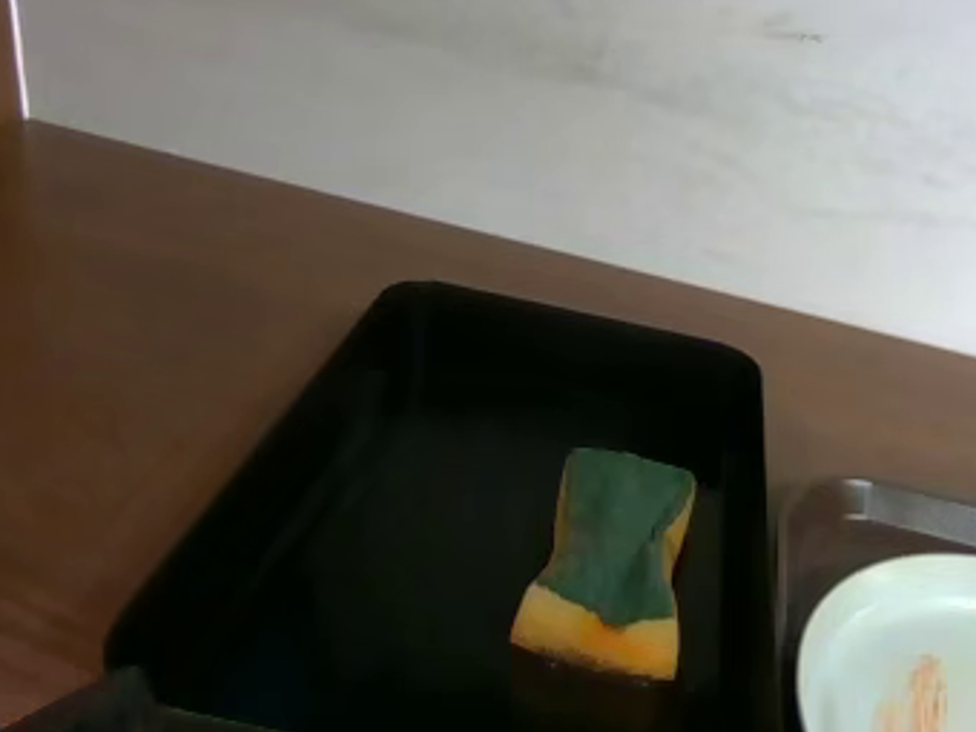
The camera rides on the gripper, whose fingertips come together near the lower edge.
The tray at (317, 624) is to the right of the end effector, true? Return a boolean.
false
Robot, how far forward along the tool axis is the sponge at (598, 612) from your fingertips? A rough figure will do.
about 7 in
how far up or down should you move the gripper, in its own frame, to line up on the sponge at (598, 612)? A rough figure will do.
down by 5 in
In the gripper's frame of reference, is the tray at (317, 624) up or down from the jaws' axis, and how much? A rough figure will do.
down by 5 in
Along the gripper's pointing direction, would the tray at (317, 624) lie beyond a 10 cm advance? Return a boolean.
true
